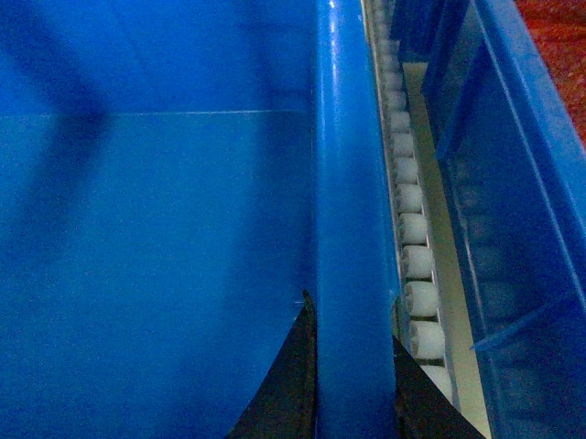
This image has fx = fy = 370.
Point (213, 151) and point (563, 184): which of them is farther from the lens? Point (213, 151) is further away.
Point (494, 31) from point (152, 232), distance? A rough figure will do. 27 cm or so.
am i right that point (494, 31) is further from camera than point (152, 232) nope
Determine the distance from point (331, 316) to point (158, 192). A rough figure will do. Roughly 24 cm in a straight line.
Camera distance of point (331, 316)? A rough figure will do. It's about 8 cm away.
distance from camera to point (158, 192)? A rough figure will do. 28 cm, roughly.
i need the depth for point (238, 193)
A rough figure will do. 28 cm from the camera.
